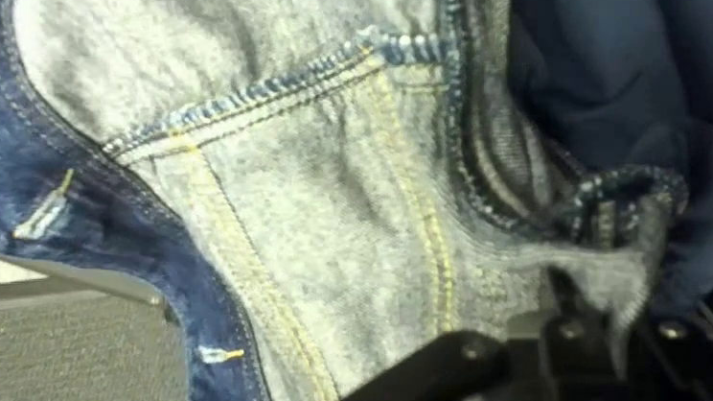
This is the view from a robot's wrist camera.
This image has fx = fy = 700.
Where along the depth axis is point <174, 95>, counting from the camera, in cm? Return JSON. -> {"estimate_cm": 19.3}
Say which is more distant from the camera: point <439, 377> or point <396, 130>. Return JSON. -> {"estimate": "point <396, 130>"}
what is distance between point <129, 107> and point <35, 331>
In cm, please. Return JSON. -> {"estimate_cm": 83.3}
